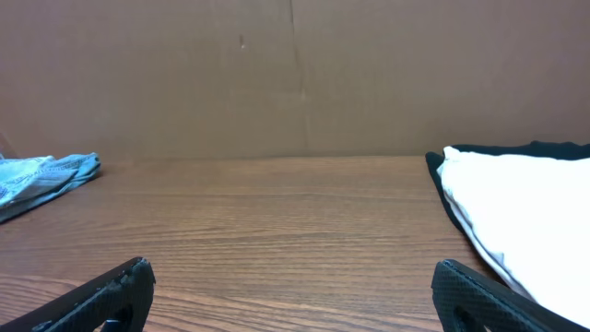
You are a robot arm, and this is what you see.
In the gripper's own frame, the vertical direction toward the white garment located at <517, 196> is down.
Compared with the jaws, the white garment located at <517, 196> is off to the right.
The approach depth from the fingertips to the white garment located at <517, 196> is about 0.26 m.
